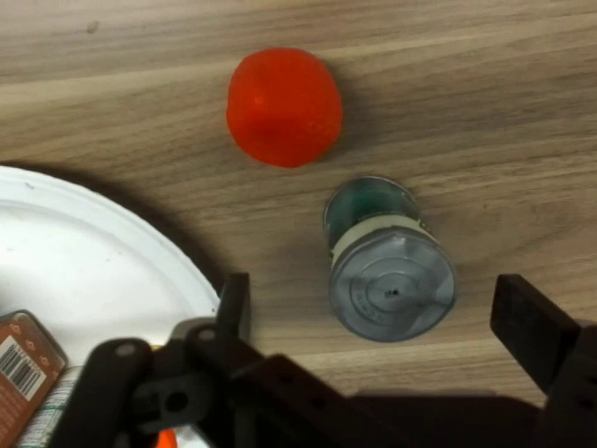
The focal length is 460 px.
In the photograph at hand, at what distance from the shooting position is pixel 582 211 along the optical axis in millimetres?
217

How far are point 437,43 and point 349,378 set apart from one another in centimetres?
18.1

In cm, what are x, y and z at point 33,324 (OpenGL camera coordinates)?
(-14.4, -5.5, -24.4)

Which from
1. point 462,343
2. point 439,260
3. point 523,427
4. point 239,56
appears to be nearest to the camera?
point 523,427

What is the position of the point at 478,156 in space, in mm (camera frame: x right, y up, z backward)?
(81, 30, -207)

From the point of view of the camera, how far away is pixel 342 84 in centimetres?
19.5

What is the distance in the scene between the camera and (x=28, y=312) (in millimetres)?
246

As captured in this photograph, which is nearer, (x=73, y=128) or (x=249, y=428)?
(x=249, y=428)

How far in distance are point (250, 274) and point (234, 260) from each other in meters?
0.01

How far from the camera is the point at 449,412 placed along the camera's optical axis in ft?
0.30

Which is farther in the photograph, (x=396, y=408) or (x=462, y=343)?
(x=462, y=343)

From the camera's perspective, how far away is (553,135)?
0.20 metres

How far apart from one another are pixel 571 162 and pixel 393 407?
168 mm

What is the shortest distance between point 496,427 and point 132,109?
7.19 inches

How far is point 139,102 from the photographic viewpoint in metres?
0.20

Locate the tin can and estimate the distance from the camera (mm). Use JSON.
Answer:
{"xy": [389, 261], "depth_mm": 157}

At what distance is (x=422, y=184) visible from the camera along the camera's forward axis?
213mm

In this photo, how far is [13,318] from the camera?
0.774ft

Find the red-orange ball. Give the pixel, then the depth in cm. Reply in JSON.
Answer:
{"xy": [285, 107], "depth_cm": 15.5}
